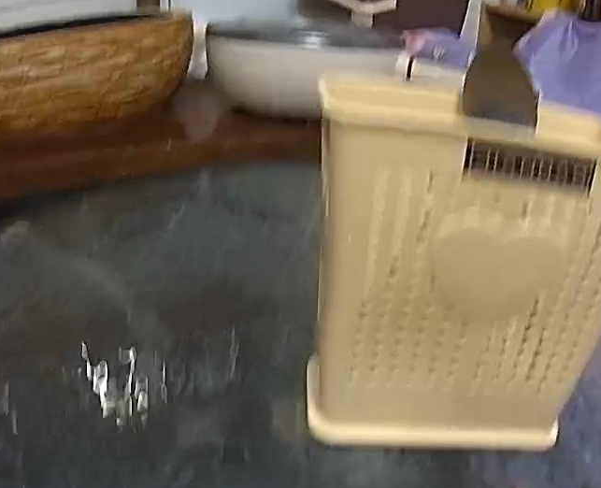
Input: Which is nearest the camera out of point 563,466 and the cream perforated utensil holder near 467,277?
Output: That would be the cream perforated utensil holder near 467,277.
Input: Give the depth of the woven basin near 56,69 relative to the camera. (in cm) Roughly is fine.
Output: 61 centimetres from the camera.
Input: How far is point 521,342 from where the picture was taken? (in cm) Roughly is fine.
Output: Looks like 24 centimetres.
